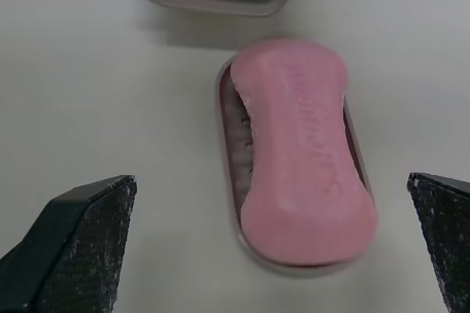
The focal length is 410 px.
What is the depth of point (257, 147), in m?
0.156
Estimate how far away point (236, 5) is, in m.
0.185
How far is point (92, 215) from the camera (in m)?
0.074
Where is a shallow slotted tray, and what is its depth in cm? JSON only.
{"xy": [238, 133], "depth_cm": 18.0}
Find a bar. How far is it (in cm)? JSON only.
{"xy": [301, 143], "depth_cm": 14.9}
